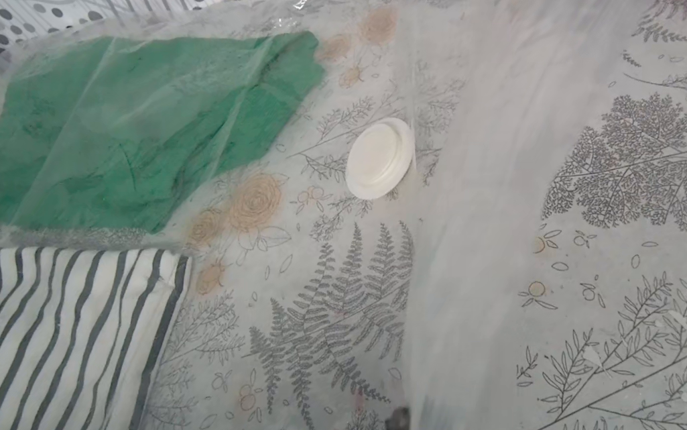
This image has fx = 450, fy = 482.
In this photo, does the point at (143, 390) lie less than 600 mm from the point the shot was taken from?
yes
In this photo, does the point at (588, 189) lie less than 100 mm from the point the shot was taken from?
no
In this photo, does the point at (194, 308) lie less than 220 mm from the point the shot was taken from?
no
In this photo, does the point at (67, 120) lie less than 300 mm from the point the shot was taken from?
no
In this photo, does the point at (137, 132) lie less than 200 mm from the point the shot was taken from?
no
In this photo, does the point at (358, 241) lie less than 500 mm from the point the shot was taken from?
yes
